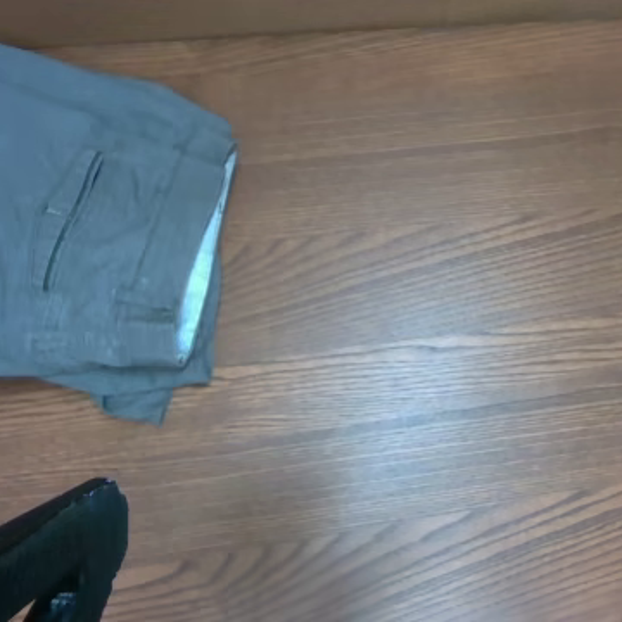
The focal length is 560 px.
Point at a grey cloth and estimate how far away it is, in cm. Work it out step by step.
Position in the image: (50, 266)
Edges: (32, 375), (93, 72)
Size in pixels = √((93 − 32)² + (375 − 72)²) = 309 px
Real size ≈ 26.9 cm
Depth = focal length × real size ÷ size in pixels = 560 × 26.9 ÷ 309 = 48.8 cm
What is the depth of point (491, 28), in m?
0.67
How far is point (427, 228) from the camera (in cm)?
58.5
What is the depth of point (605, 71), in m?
0.67
